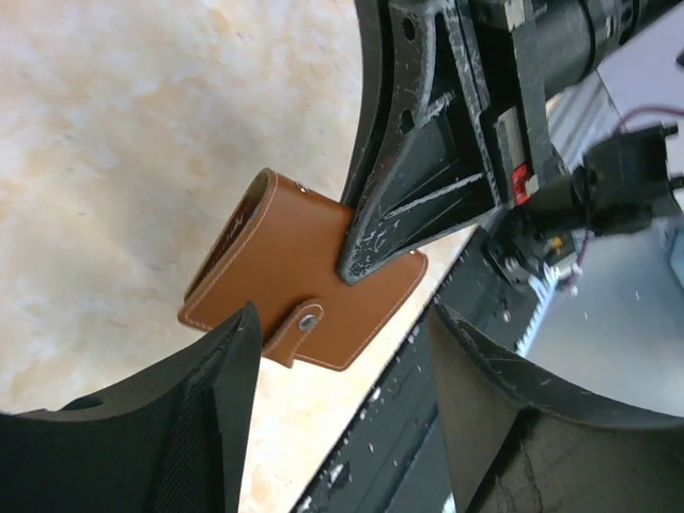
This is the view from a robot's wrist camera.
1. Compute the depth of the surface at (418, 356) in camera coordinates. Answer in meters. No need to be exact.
Approximately 0.39 m
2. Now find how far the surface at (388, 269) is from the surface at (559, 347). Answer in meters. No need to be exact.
Approximately 0.37 m
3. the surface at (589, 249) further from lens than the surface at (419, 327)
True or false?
True
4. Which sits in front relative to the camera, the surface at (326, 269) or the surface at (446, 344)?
The surface at (446, 344)
